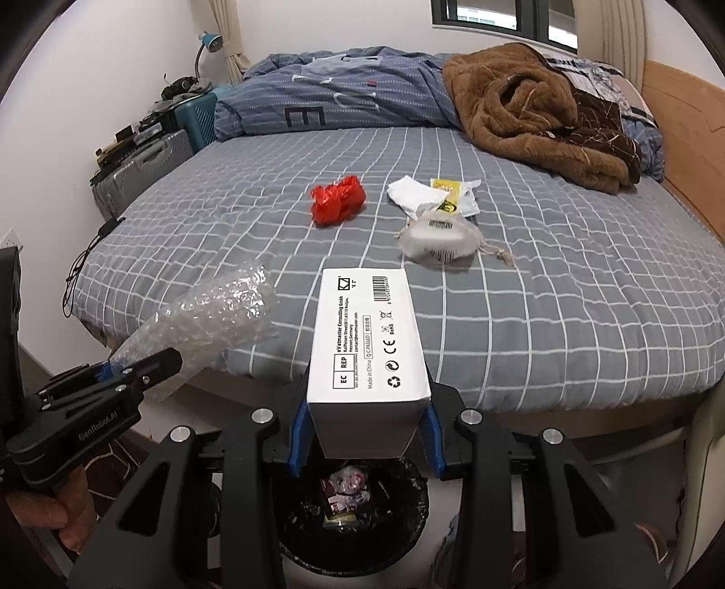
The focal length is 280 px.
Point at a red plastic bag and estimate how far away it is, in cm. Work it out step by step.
Pixel: (337, 199)
Edge pixels: (310, 210), (365, 193)
Apparent span = √((365 − 310)² + (210 − 193)²) = 58 px
True span ≈ 8.7 cm
Depth = focal length × true span ÷ apparent span = 280 × 8.7 ÷ 58 = 42.0 cm
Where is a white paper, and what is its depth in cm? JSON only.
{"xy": [415, 193], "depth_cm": 42.0}
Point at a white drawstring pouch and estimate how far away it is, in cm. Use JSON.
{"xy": [437, 238], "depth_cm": 30.3}
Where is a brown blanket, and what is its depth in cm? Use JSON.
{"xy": [543, 113], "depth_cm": 56.8}
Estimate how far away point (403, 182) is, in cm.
44.1
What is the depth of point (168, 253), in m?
0.39
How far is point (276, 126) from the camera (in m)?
0.89
